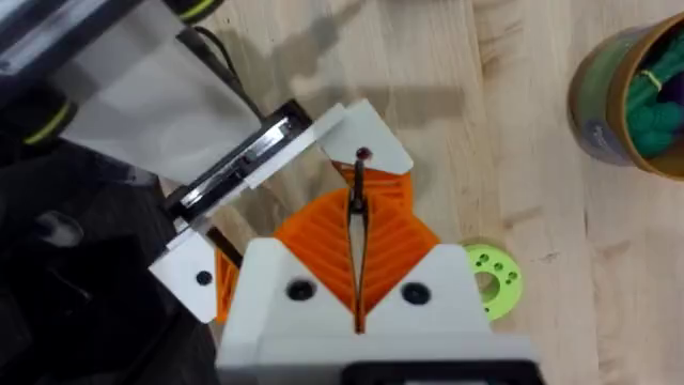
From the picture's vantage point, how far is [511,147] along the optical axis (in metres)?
0.414

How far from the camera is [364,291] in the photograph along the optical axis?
0.143 meters

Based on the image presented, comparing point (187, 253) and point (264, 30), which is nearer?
point (187, 253)

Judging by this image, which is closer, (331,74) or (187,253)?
(187,253)

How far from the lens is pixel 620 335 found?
1.527ft

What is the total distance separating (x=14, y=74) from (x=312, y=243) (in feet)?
0.362

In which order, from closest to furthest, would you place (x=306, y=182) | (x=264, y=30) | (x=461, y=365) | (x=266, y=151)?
(x=461, y=365)
(x=266, y=151)
(x=264, y=30)
(x=306, y=182)

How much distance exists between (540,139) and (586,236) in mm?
126

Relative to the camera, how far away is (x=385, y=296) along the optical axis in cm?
13.3

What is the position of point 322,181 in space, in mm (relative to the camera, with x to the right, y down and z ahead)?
(-27, -6, 427)

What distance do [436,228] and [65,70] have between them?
376 mm

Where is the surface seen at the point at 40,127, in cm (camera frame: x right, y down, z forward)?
(-9.4, -1.8, 12.0)

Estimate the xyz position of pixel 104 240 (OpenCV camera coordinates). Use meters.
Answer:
(-0.905, 0.199, 1.458)

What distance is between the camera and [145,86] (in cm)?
15.0

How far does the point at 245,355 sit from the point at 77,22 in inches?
4.04

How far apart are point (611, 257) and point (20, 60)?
52.6 centimetres

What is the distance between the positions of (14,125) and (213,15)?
1.026 ft

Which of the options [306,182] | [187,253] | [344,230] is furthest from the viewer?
[306,182]

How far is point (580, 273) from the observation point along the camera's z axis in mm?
447

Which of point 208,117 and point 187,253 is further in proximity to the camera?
point 187,253

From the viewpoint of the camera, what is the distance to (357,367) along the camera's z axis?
0.101 m

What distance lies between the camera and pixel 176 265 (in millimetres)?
245

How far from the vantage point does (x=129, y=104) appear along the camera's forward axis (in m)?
0.152
